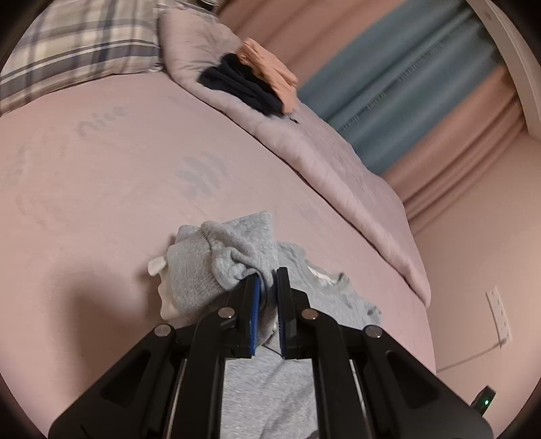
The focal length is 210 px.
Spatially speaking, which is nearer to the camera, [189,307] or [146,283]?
[189,307]

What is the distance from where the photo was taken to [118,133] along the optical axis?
0.861 feet

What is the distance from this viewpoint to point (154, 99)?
1.237ft

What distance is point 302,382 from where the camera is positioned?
0.735 ft

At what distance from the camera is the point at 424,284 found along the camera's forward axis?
77.5cm

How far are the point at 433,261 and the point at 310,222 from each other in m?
1.40

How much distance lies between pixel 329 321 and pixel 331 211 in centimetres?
59.0

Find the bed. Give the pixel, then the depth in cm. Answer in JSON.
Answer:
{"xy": [101, 189], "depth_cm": 20.2}

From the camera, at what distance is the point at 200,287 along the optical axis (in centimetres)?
11.0

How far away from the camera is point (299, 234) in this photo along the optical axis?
0.44m

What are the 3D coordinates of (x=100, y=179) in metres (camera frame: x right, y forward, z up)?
(-0.233, 0.207, 0.057)

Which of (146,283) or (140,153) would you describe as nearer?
(146,283)

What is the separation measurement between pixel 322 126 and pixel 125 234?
1.06m

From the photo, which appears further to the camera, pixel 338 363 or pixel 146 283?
pixel 146 283

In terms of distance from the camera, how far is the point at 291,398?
7.79 inches

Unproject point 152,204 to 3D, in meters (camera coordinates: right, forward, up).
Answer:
(-0.163, 0.250, 0.023)

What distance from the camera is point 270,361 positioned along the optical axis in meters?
0.22

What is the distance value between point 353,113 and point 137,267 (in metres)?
1.35
